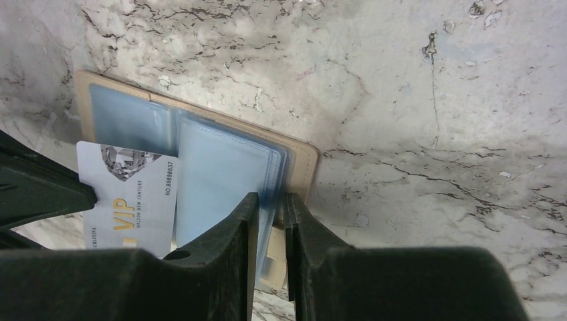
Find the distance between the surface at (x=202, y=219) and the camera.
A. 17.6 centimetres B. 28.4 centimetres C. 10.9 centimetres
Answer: A
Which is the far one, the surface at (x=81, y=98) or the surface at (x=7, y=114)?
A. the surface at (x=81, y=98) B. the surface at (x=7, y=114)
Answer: B
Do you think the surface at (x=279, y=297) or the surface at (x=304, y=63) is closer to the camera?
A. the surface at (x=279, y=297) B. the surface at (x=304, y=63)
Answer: B
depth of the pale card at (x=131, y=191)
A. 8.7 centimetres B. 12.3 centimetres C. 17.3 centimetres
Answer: C
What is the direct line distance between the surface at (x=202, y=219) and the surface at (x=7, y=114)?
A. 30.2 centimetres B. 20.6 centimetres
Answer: B
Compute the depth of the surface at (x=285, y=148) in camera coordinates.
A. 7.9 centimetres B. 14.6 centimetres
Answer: B
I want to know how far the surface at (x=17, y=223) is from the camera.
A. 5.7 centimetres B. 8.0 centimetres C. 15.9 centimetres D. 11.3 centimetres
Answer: C
